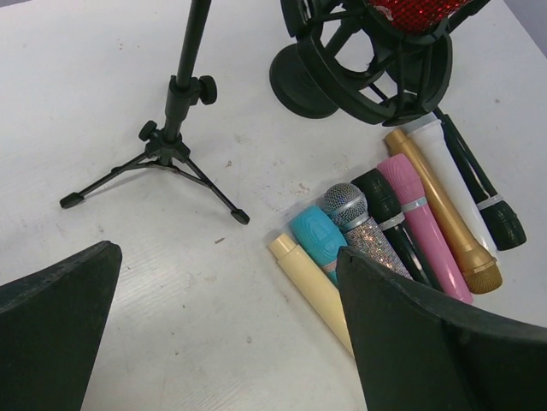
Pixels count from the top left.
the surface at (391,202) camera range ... 0.45 m
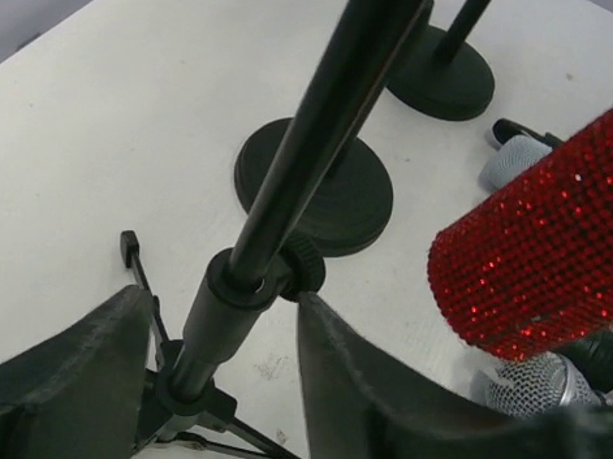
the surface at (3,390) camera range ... 0.07 m
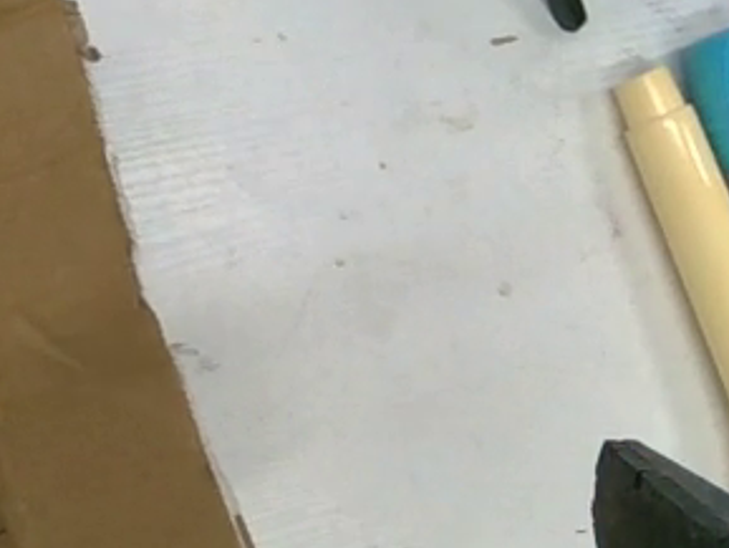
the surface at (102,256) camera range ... 0.28 m
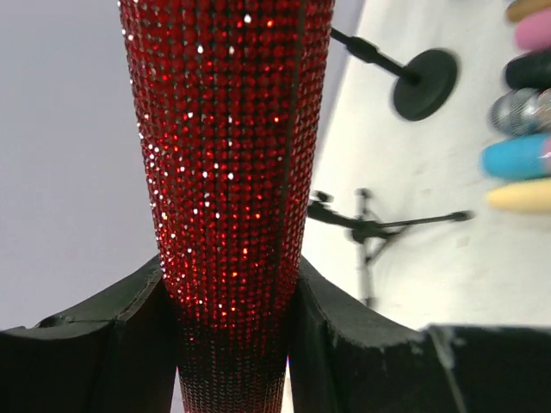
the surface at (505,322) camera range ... 0.40 m
